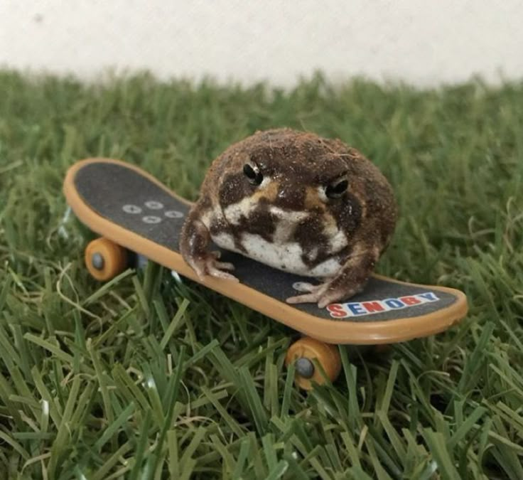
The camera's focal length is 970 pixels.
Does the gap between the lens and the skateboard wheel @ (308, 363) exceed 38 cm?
no

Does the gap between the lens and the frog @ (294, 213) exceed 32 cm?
no

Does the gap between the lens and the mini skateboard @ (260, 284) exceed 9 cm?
yes

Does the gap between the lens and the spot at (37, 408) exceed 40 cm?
no

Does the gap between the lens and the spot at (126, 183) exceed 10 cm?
yes

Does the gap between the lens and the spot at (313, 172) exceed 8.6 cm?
yes

